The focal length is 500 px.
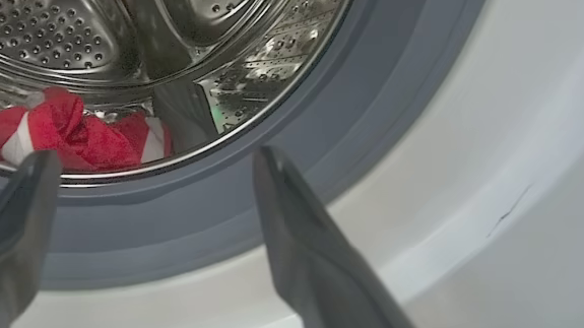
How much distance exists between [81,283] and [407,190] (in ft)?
0.611

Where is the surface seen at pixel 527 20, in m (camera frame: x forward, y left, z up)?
(0.236, -0.097, 0.061)

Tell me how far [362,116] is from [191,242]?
0.374 feet

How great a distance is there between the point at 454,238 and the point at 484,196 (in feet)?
0.097

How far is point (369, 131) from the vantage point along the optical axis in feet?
0.856

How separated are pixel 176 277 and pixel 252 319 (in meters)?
0.056

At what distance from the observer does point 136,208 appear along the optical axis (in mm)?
280

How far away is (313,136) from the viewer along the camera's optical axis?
0.277 meters

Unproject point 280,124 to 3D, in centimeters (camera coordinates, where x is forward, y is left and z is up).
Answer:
(29.1, 0.7, 2.2)

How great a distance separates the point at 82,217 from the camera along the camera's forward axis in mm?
268

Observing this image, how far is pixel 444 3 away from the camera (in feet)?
0.728

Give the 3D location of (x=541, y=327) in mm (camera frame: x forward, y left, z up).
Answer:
(385, -158, -106)

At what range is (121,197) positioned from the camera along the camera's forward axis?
27.7 centimetres

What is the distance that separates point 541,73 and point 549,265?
129 mm

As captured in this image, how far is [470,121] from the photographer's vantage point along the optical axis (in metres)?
0.269

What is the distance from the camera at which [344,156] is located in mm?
268

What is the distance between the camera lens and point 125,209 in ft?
0.912
